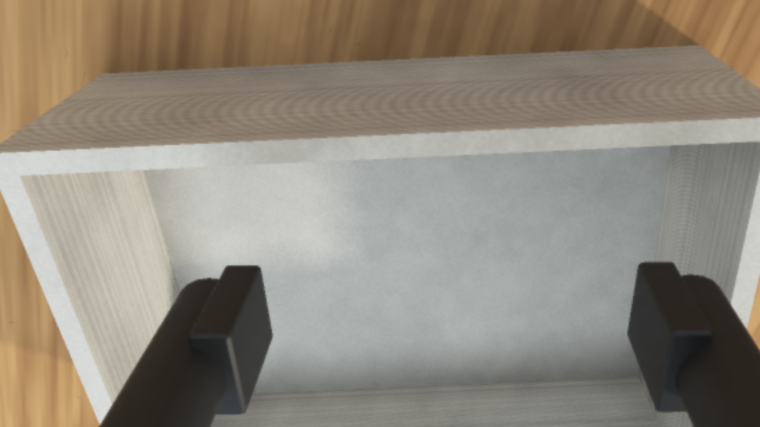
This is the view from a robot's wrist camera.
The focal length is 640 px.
[INFO] end effector tip to the bin at (406, 248) distance: 0.086 m
[INFO] end effector tip to the surface at (76, 228) distance: 0.094 m
[INFO] end effector tip to the surface at (250, 406) distance: 0.138 m
